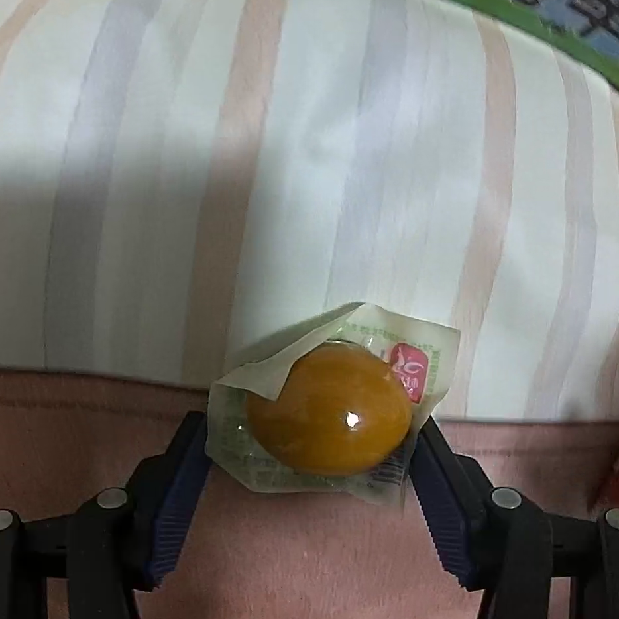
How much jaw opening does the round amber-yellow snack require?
3.7 cm.
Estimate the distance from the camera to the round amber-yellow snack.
9.4 cm.
